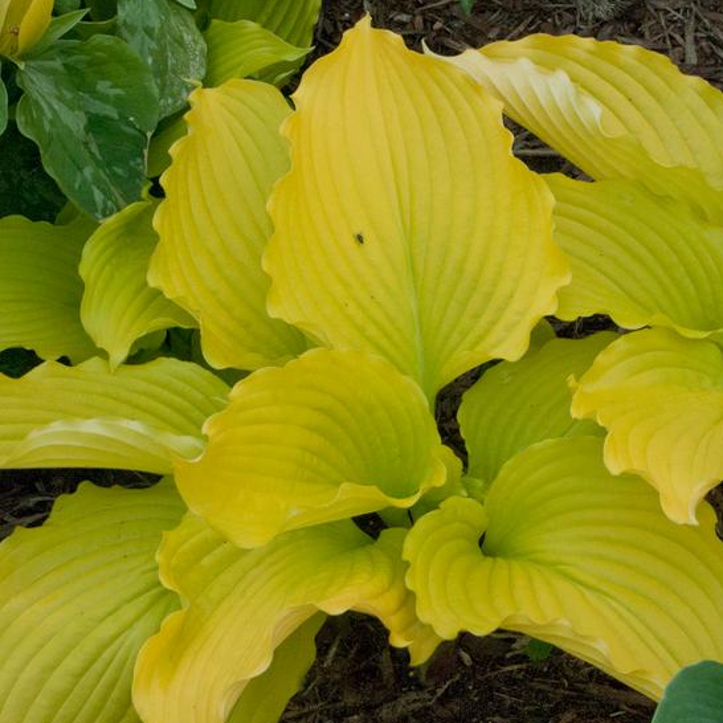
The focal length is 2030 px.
- Would the dark green leaf at (90, 119) make it through a 0.04 meters-wide passage?
- No.
